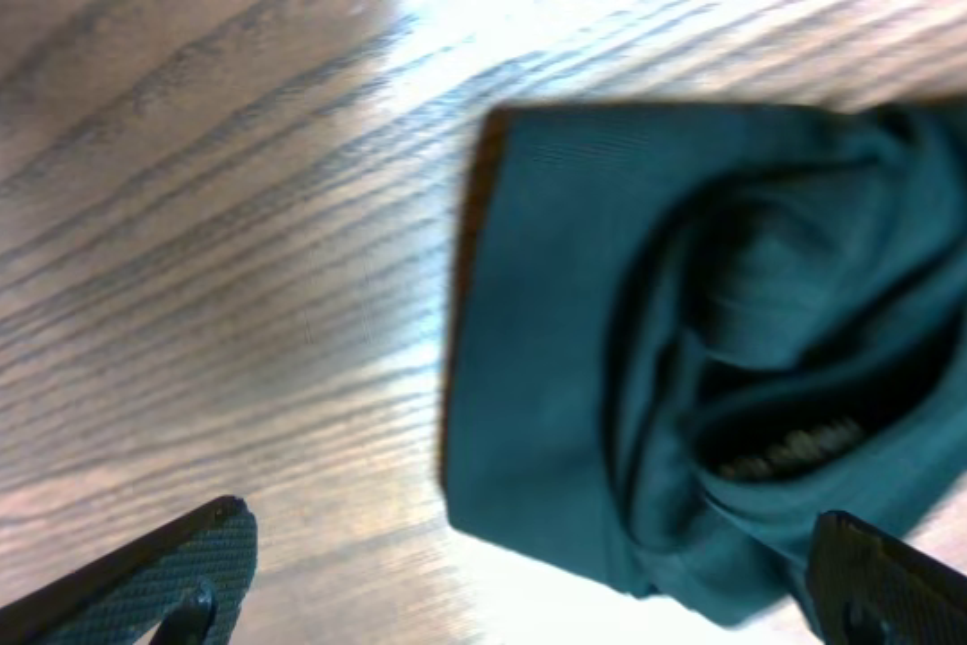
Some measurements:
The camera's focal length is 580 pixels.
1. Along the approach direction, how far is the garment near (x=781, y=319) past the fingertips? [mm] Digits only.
58
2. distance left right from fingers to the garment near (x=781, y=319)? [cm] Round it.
right by 6
